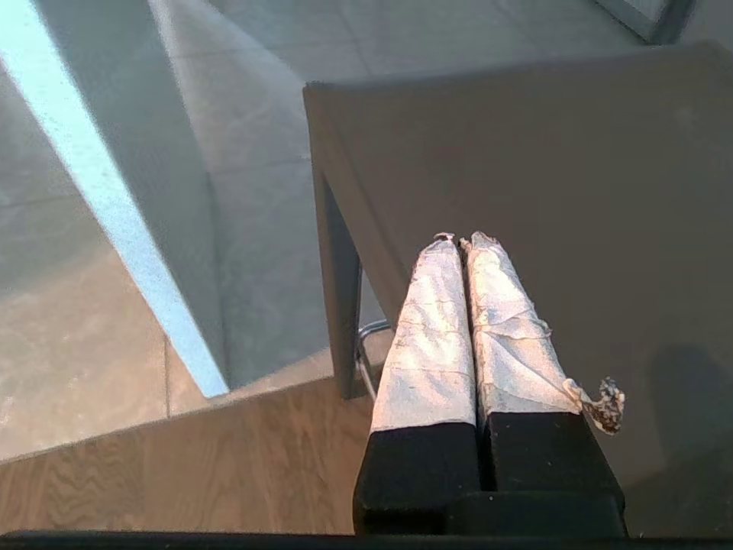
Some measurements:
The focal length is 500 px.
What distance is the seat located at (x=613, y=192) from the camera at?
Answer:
Around 0.328 metres.
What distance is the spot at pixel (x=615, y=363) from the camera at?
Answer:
Around 0.240 metres.
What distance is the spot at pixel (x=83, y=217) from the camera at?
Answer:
Around 1.194 metres.
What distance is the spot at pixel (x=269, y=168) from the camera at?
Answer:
Around 1.301 metres.
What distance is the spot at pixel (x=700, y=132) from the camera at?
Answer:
Around 0.368 metres.
